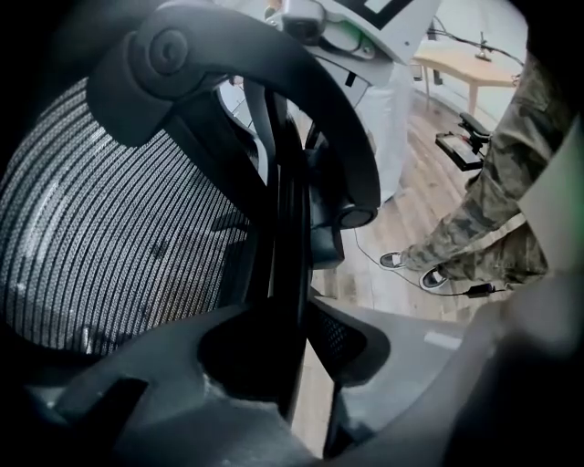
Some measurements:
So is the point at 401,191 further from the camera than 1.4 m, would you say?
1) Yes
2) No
2
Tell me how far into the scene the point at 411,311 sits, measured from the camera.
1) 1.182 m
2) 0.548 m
2
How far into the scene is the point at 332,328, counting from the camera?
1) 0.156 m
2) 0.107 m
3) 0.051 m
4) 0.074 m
4
